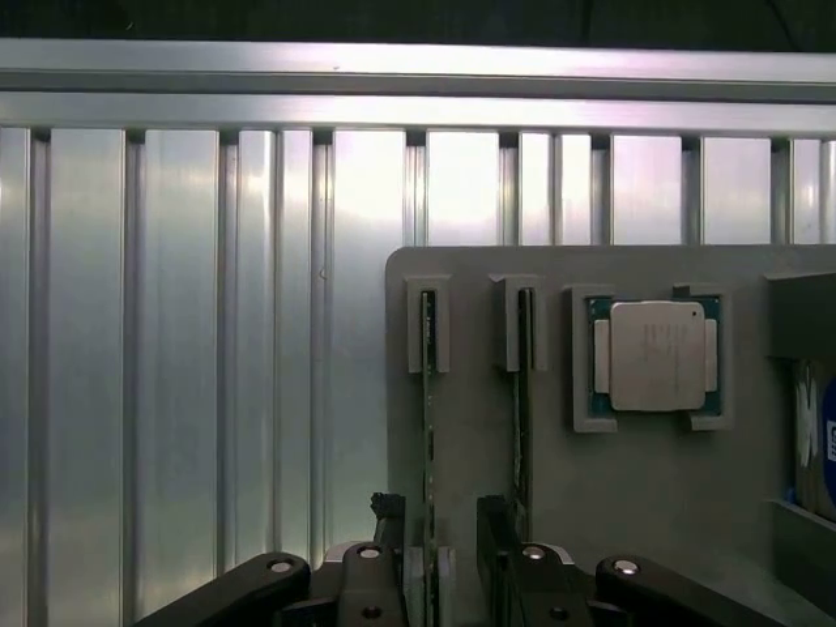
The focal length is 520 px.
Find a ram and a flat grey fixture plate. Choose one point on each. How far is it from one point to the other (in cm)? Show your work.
Ram: pixel (427, 419), depth: about 19.5 cm
Flat grey fixture plate: pixel (628, 508), depth: about 21.2 cm
Difference in the image plane: about 9.3 cm
Depth difference = 21.2 - 19.5 = 1.7 cm
Straight-line distance = sqrt(difference in the image plane^2 + depth difference^2) = sqrt(9.3^2 + 1.7^2) = 9.5 cm
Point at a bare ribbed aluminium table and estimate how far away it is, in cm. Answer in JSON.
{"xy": [182, 340], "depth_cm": 21.7}
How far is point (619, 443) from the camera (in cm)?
21.2
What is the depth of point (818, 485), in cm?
19.7
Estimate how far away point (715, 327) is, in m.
0.20
